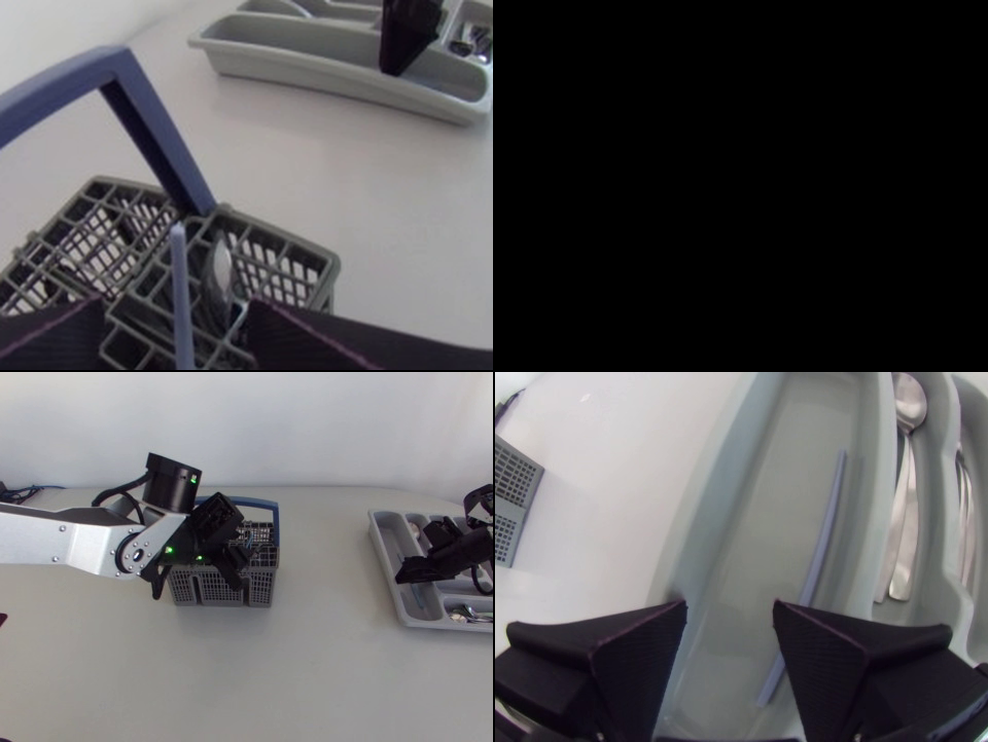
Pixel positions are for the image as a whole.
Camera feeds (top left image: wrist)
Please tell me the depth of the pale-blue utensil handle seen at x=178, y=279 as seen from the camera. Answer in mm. 113 mm
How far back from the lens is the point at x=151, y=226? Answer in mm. 186 mm
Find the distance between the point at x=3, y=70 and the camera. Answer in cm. 53 cm
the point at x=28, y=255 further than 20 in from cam no
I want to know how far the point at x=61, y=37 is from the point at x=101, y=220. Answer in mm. 538 mm
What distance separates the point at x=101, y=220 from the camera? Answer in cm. 21 cm
